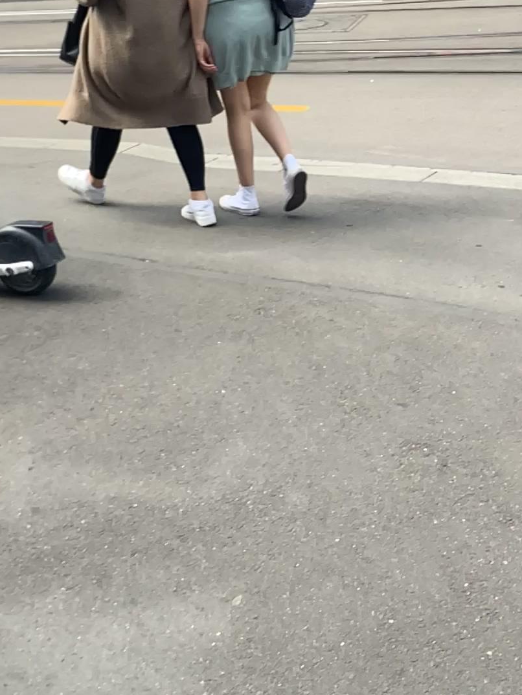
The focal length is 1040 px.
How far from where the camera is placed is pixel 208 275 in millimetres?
3872

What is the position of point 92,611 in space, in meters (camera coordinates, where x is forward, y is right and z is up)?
(2.21, -0.34, -0.54)

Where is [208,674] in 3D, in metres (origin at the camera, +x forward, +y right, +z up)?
(2.03, -0.10, -0.61)

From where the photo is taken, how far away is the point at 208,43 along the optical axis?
4201mm

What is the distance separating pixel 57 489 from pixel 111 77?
225 cm

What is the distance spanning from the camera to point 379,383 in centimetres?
303

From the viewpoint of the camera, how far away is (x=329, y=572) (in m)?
2.28

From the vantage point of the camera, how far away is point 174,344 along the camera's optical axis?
3336 millimetres

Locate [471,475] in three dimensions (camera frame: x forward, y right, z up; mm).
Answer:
(2572, 515, -311)

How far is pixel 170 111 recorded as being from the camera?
433 centimetres

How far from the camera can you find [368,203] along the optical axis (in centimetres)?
464

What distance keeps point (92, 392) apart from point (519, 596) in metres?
1.42

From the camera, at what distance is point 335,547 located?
2353 millimetres

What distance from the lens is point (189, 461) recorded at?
8.88ft
